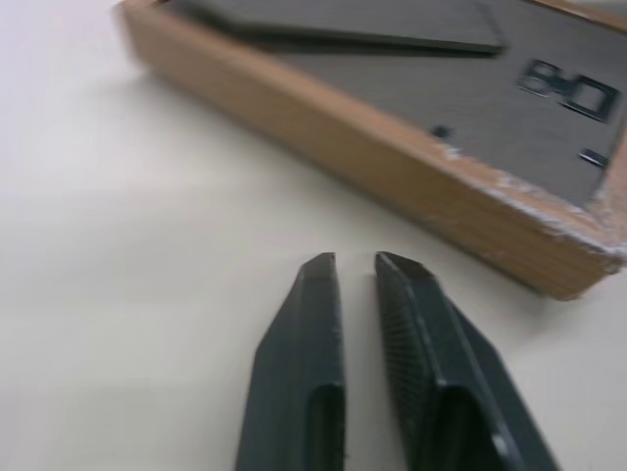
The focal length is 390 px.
point column 247, row 25 camera distance	11.4 centimeters
point column 440, row 257 camera distance	10.6 centimeters
point column 468, row 239 camera distance	9.9 centimeters
point column 563, row 149 camera distance	11.2 centimeters
point column 163, row 70 camera distance	12.8 centimeters
point column 519, row 212 camera distance	8.8 centimeters
